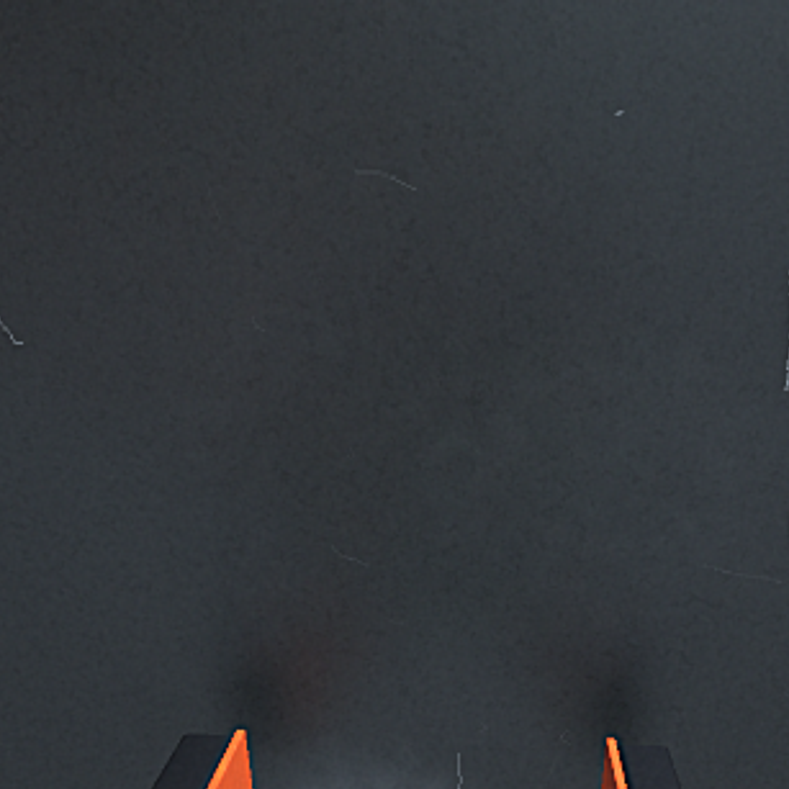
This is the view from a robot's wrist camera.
In the end effector's own frame, reaching the point at (291, 26) takes a move of 16 millimeters left, 120 millimeters up and 10 millimeters forward.
To be level with the point at (317, 417), the gripper must still advance 10 millimeters.
The forward distance from the fingertips along the gripper's axis to the point at (319, 733) is 9 millimeters.
The horizontal offset in the image from the tool tip to the point at (319, 733) is 22 millimeters left.
The sideways and vertical offset from the gripper's axis to the point at (317, 417) is 17 millimeters left and 66 millimeters up.
In the eye-in-hand camera, the up/down gap between the gripper's aim and the point at (319, 733) is 2 millimeters up.
